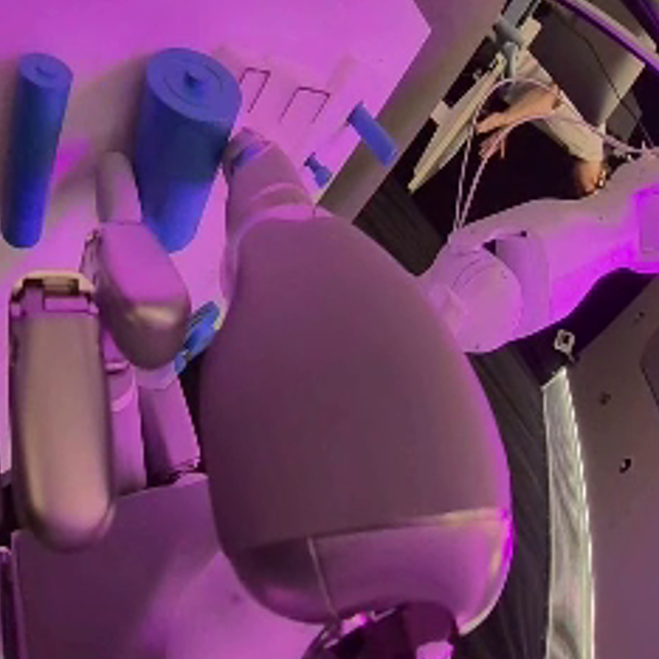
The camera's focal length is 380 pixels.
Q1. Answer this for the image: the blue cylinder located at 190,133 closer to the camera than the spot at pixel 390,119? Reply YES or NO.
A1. YES

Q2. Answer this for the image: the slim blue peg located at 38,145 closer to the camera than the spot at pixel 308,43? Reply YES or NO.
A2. YES

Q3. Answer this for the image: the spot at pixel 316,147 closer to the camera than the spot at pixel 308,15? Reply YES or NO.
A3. NO

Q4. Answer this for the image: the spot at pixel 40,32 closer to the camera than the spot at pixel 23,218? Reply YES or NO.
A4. YES

